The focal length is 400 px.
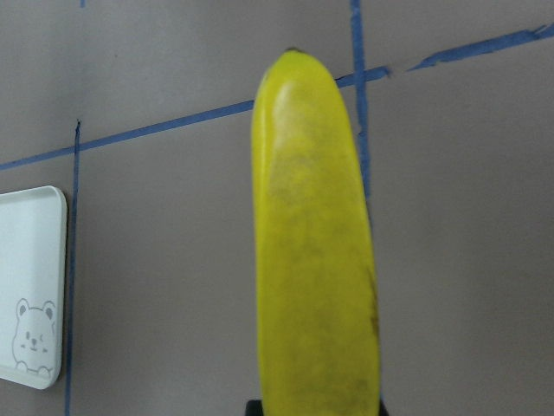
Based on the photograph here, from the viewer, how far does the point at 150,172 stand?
46.8cm

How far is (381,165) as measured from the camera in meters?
0.329

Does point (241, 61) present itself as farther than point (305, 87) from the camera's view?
Yes

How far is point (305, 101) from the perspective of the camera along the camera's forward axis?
13.7 cm

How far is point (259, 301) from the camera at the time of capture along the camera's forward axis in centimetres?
13.4

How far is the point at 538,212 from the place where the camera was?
0.890ft

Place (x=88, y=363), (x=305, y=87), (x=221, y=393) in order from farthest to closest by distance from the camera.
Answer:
(x=88, y=363), (x=221, y=393), (x=305, y=87)

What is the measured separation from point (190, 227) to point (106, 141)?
18.6 cm

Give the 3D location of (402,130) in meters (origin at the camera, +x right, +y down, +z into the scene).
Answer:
(0.101, -0.061, 0.323)

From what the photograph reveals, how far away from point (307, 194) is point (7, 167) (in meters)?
0.678

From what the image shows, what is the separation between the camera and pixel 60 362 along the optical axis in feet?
1.691

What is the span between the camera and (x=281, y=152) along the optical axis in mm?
132

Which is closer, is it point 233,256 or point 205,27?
point 233,256

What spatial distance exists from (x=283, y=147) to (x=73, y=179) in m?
0.499

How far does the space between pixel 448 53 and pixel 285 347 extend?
0.279 meters

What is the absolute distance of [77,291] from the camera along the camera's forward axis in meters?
0.517

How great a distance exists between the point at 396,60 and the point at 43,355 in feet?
1.850

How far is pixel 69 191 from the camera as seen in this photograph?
0.546m

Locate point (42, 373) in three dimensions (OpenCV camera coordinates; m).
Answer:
(-0.316, 0.225, 0.535)

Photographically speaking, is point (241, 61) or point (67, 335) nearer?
point (241, 61)

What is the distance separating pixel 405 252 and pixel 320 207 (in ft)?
0.684

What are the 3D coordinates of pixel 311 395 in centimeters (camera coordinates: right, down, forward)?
(1.0, 5.6, 11.9)

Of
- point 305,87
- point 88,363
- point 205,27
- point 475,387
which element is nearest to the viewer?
point 305,87
